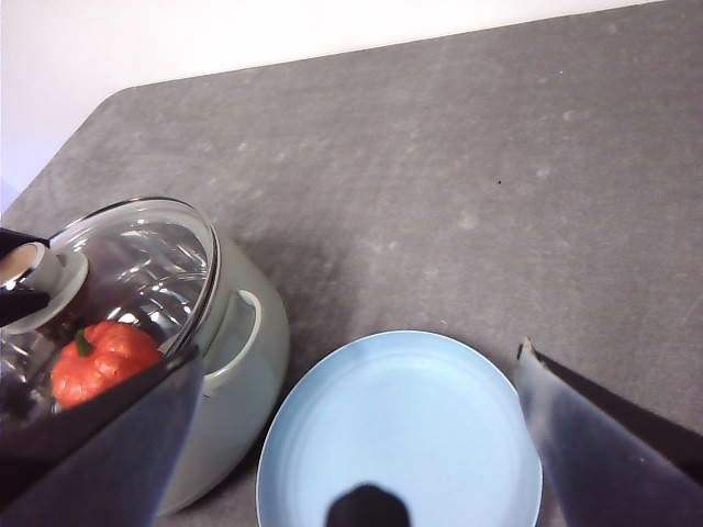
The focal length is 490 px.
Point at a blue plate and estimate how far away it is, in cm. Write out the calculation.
Location: (406, 414)
Opposite edges: (399, 332), (399, 499)
Span in the image = 499 - 332 = 167 px
Actual span ≈ 12.1 cm
Distance = focal length * actual span / span in the image = 490 * 12.1 / 167 = 35.5 cm
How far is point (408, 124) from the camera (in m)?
0.600
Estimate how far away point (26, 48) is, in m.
0.940
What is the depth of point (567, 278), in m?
0.405
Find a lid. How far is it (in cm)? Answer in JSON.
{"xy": [135, 264], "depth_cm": 45.2}
